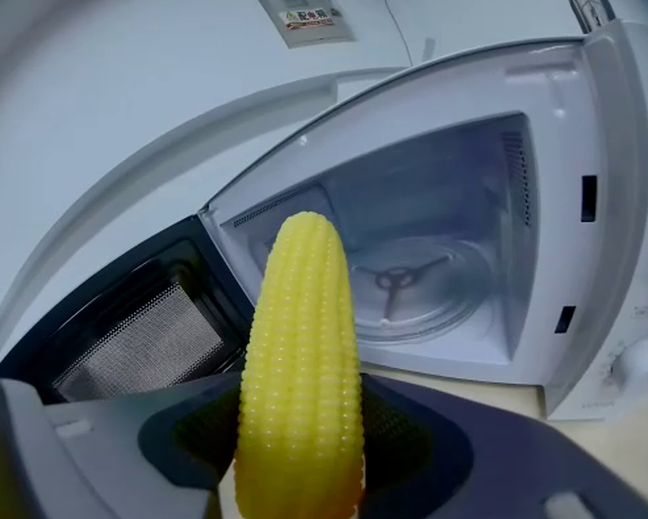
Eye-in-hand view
Query: Please report the distance between the lens and the spot at <237, 376>. Reply in plain English.
Result: That's 2.7in.
Query: Please report the distance between the lens and the turntable hub near <412, 276>. Reply in plain English.
Result: That's 11.1in.
Query: Please report the distance between the lens and the open white microwave near <448, 266>. Reply in plain English.
Result: That's 10.6in.
Query: Please report the distance between the lens and the spot at <220, 150>. Reply in plain English.
Result: That's 34.2in.
Query: Please report the distance between the lens and the spot at <260, 184>. Reply in plain English.
Result: That's 6.3in.
Query: Please report the distance between the lens and the yellow corn cob near <299, 392>. Reply in plain English.
Result: That's 2.4in.
